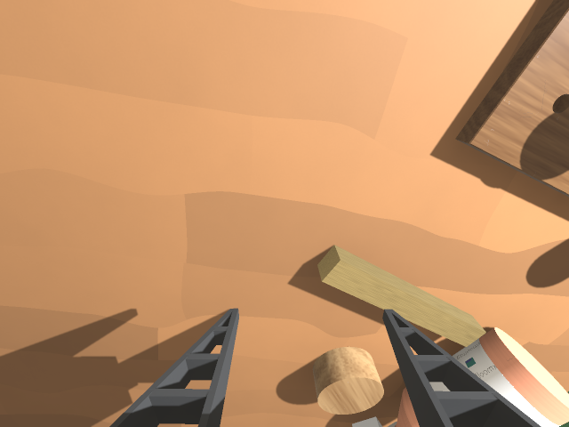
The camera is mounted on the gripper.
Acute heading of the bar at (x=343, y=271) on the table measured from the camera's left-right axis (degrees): 32
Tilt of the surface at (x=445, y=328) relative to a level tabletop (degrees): 0
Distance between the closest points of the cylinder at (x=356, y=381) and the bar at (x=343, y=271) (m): 0.056
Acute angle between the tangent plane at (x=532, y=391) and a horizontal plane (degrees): 49
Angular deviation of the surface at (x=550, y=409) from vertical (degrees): 65
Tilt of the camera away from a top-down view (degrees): 29
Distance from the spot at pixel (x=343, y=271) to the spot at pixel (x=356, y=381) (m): 0.105
